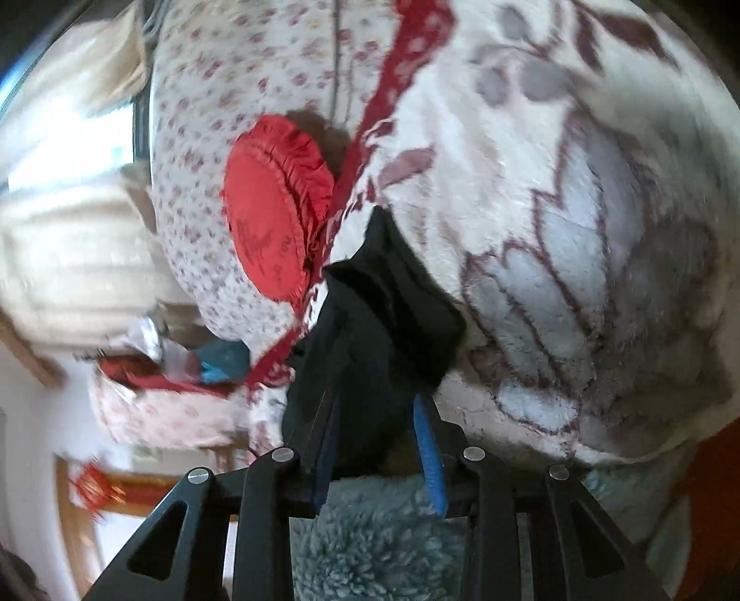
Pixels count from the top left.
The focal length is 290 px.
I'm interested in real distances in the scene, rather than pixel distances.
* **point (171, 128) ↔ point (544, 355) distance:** 0.805 meters
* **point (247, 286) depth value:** 0.831 meters
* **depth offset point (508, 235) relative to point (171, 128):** -0.316 meters
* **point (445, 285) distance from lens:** 0.143 meters
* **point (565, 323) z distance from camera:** 0.093 meters
